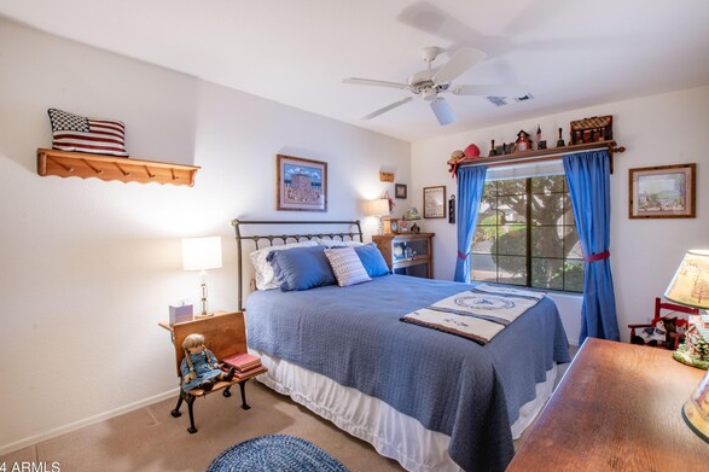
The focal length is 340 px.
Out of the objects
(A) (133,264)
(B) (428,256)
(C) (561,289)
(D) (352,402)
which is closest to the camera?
(D) (352,402)

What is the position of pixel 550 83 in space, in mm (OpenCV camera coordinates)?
(1745, -1356, 3020)

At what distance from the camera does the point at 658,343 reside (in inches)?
113

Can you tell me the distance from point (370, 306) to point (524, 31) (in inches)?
81.4

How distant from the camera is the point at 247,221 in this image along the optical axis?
127 inches

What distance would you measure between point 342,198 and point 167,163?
1.99 metres

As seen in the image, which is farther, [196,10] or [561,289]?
[561,289]

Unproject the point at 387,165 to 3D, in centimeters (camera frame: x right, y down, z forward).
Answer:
(46, -99, 481)

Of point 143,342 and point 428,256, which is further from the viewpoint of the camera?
point 428,256

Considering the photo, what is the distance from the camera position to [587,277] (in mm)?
3620

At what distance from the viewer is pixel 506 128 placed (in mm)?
4240

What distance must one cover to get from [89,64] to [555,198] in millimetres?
4596

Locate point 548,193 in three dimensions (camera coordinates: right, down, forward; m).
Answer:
(2.34, -0.51, 4.09)

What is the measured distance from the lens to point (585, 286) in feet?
11.9

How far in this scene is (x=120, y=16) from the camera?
2.06 metres

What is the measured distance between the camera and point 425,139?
506 centimetres

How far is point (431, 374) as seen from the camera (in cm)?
172

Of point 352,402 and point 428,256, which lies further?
point 428,256

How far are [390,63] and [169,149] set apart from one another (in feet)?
6.15

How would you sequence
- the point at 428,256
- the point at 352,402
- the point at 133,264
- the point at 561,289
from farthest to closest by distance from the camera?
1. the point at 428,256
2. the point at 561,289
3. the point at 133,264
4. the point at 352,402

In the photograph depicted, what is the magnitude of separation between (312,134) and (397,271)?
2089mm

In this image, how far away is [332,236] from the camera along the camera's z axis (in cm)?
405

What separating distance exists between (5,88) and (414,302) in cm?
290
